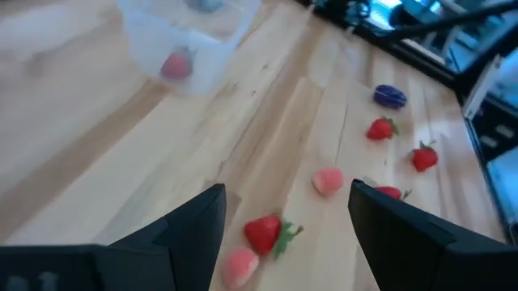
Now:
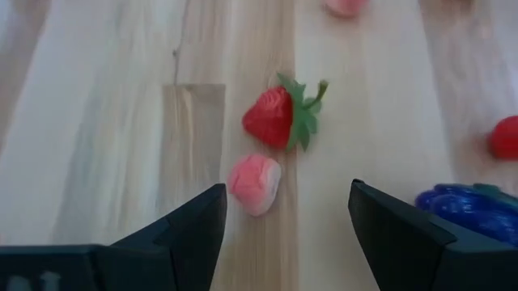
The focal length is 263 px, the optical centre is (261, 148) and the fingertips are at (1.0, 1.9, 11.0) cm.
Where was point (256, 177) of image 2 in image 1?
[247, 261]
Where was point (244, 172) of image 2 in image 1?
[240, 256]
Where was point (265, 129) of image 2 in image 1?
[259, 237]
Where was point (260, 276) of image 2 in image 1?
out of view
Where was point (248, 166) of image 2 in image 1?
[244, 252]
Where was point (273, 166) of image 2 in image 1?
[257, 261]
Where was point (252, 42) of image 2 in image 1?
[267, 182]
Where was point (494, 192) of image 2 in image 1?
out of view
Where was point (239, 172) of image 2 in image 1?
[234, 256]
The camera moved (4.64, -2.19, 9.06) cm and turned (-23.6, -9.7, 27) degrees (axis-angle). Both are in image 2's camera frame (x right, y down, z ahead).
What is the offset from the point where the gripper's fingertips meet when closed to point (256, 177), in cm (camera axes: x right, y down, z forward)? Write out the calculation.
Match in image 1: (247, 261)
Lens distortion: small
With the camera's turn undone = (247, 261) rotated by (23.6, 9.7, -27) degrees = (315, 135)
Disparity in x = 315 - 256 = 59 px
Pixels from centre = 315 - 261 = 54 px
Depth = (focal length * move right - pixels from centre * move ahead) / disparity = (263 * 4.64 - 54 * 9.06) / 59 = (1220.32 - 489.24) / 59 = 731.08 / 59 = 12.4 cm
Right of the camera = (x - centre x) * depth / focal length = (256 - 261) * 12.4 / 263 = -0.2 cm
Down from the camera = (y - centre y) * depth / focal length = (177 - 148) * 12.4 / 263 = 1.4 cm
Offset = (right, down, depth) - fingertips = (-0.2, 1.4, 12.4) - (1.0, 1.9, 11.0) = (-1.2, -0.5, 1.4) cm
Would closing now pinch that exact spot? no
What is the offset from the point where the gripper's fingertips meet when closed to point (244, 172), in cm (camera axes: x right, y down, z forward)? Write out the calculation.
Match in image 1: (240, 256)
Lens distortion: small
With the camera's turn undone = (240, 256) rotated by (23.6, 9.7, -27) degrees = (307, 134)
Disparity in x = 307 - 244 = 63 px
Pixels from centre = 307 - 261 = 46 px
Depth = (focal length * move right - pixels from centre * move ahead) / disparity = (263 * 4.64 - 46 * 9.06) / 63 = (1220.32 - 416.76) / 63 = 803.56 / 63 = 12.8 cm
Right of the camera = (x - centre x) * depth / focal length = (244 - 261) * 12.8 / 263 = -0.8 cm
Down from the camera = (y - centre y) * depth / focal length = (172 - 148) * 12.8 / 263 = 1.2 cm
Offset = (right, down, depth) - fingertips = (-0.8, 1.2, 12.8) - (1.0, 1.9, 11.0) = (-1.8, -0.7, 1.8) cm
Would closing now pinch that exact spot? no
